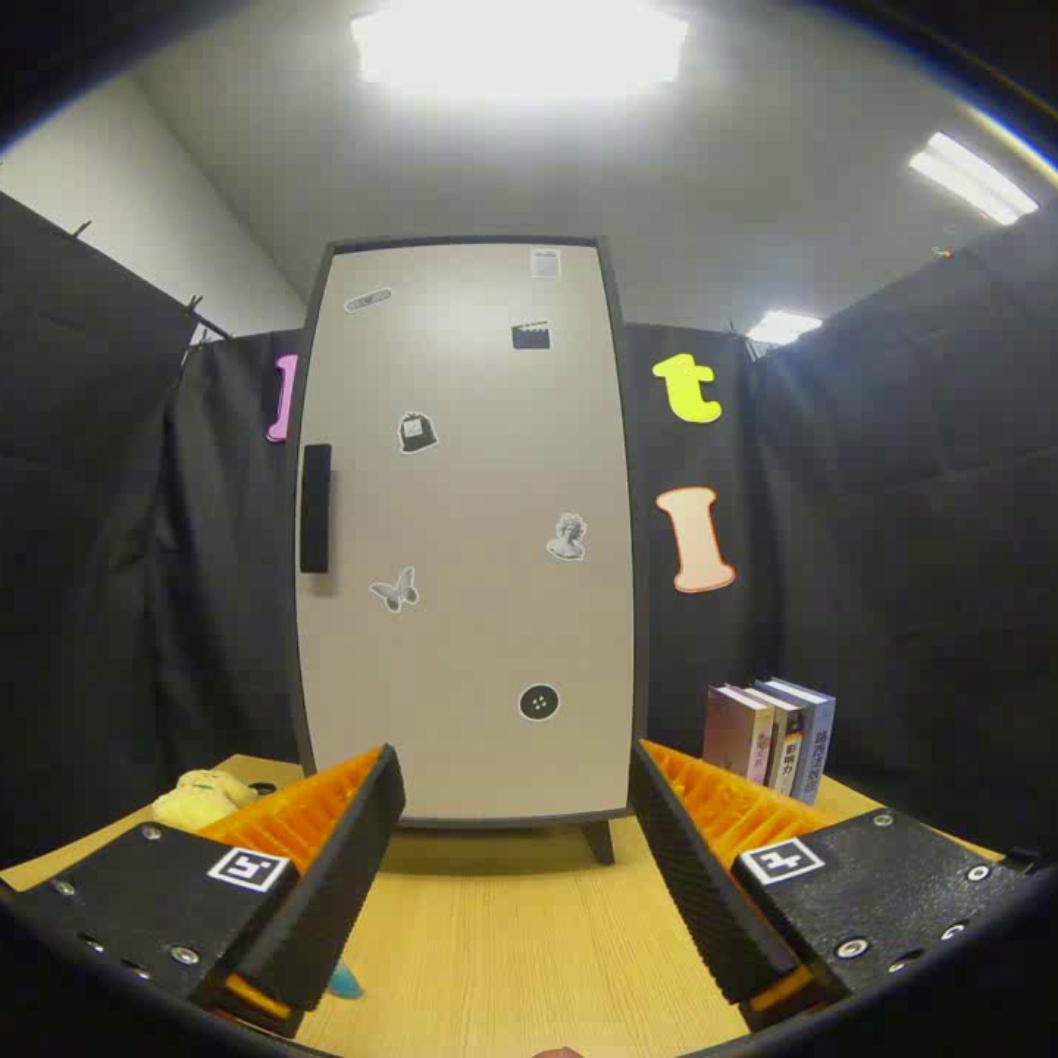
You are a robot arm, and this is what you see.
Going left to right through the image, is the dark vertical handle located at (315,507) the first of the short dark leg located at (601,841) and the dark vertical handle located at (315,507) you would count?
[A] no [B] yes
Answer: [B] yes
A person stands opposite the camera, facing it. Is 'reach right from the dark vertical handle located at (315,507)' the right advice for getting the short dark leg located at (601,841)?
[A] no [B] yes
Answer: [A] no
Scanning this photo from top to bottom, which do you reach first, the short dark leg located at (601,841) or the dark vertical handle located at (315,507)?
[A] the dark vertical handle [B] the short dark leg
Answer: [A] the dark vertical handle
